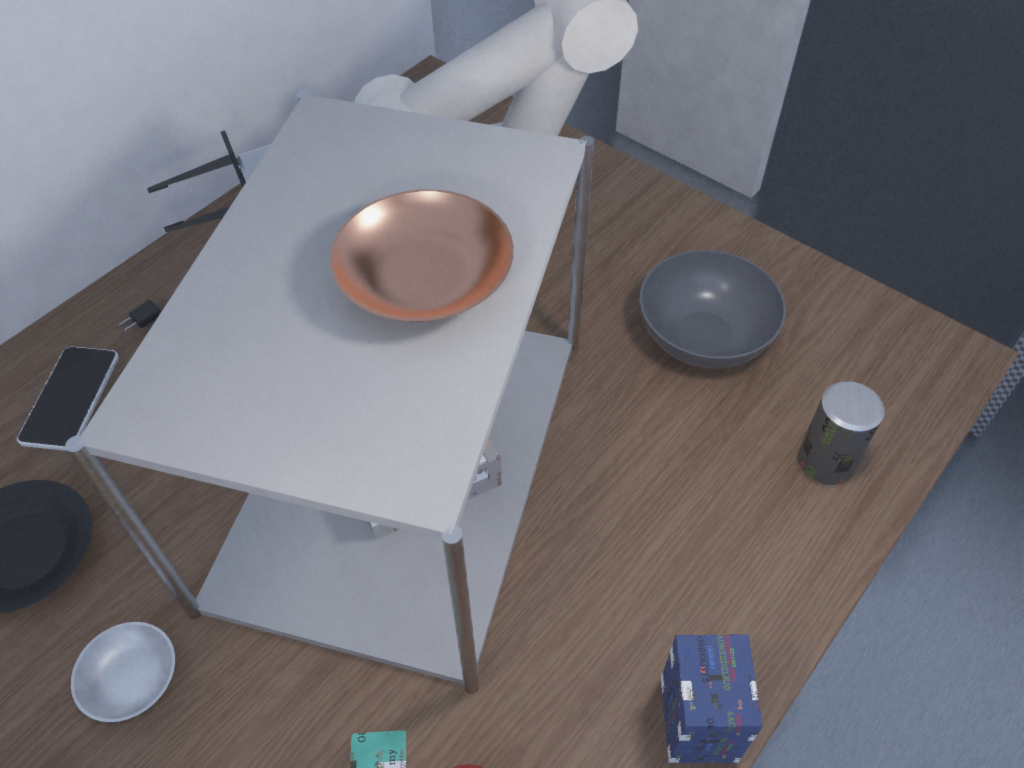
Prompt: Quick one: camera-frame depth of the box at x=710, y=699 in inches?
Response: 32.3

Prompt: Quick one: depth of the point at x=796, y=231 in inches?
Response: 89.7

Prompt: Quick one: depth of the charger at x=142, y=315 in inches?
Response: 48.5

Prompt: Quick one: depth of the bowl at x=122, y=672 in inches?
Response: 37.6

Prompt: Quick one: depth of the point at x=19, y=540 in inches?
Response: 41.2

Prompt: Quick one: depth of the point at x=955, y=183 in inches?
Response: 93.6

